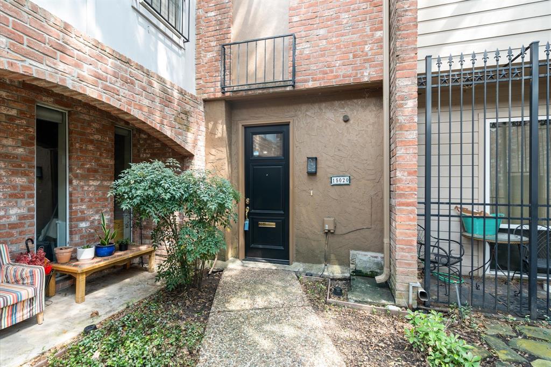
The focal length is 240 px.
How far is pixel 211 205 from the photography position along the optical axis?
262 centimetres

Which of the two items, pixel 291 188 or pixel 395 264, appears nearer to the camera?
pixel 395 264

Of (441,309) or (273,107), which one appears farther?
(273,107)

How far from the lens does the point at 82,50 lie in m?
2.30

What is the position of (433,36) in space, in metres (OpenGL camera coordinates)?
(2.18, 2.01, -3.32)

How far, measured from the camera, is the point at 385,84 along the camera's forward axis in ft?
10.1

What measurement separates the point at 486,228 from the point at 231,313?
11.1ft

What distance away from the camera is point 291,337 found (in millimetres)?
2123

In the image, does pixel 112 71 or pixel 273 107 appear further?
pixel 273 107

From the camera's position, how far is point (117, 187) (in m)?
2.54

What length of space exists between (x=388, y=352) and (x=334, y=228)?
188 centimetres

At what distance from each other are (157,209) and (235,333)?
1.45 m

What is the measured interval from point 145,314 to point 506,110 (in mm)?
5165

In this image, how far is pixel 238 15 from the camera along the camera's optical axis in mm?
4121

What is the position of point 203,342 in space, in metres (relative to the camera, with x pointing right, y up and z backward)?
(-0.61, -1.35, -2.05)

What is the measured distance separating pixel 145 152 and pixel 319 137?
3003 millimetres

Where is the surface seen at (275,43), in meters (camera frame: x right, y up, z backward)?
(0.00, 2.29, -3.95)

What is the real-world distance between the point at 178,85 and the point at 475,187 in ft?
14.9

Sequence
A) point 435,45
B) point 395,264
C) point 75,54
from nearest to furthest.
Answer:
point 75,54
point 395,264
point 435,45

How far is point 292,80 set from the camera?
3.59 m

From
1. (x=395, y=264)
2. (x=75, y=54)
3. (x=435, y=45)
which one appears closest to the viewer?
(x=75, y=54)

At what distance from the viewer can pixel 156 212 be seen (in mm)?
2566

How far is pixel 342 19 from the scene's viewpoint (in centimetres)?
350
